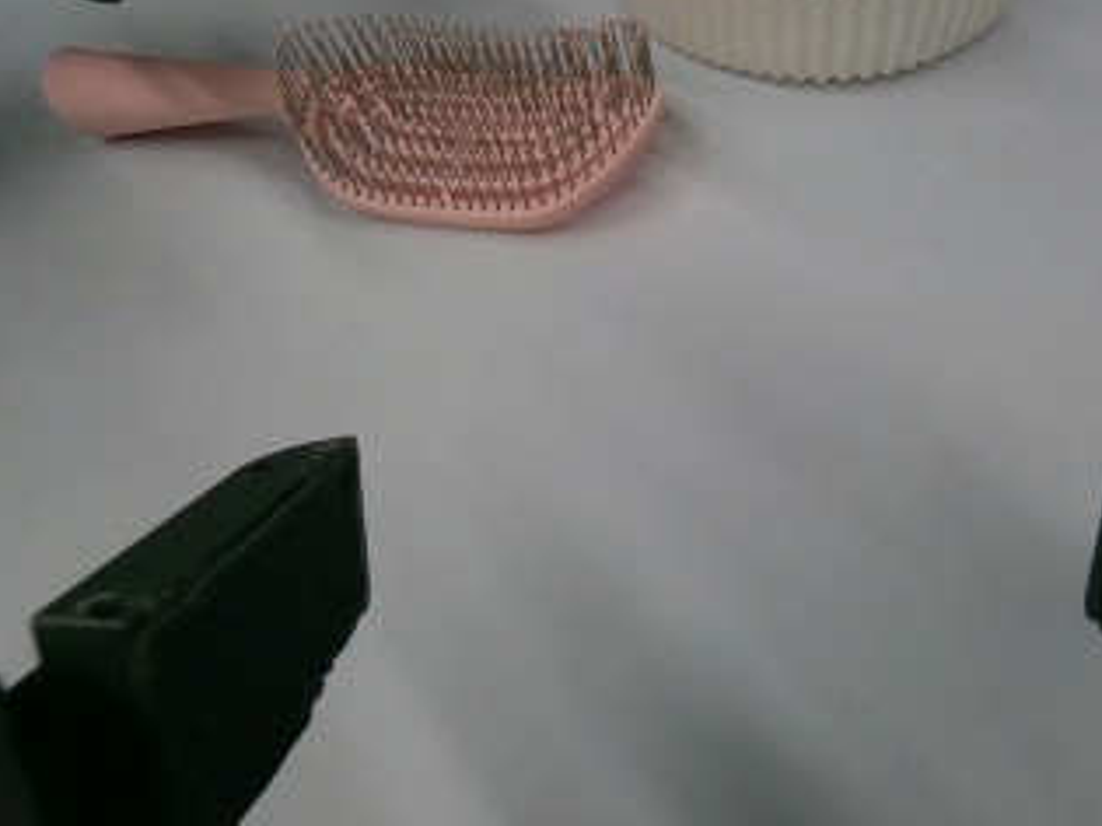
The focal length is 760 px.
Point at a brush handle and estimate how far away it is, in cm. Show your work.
Location: (117, 96)
Opposite edges: (164, 61), (164, 127)
Apparent span = 127 - 61 = 66 px
Real span ≈ 2.2 cm
Distance = focal length · real span / apparent span = 760 · 2.2 / 66 = 25.3 cm
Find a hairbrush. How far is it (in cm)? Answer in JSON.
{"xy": [467, 127], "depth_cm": 23.5}
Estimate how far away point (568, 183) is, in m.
0.22
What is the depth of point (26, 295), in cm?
24.0
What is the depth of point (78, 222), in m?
0.26
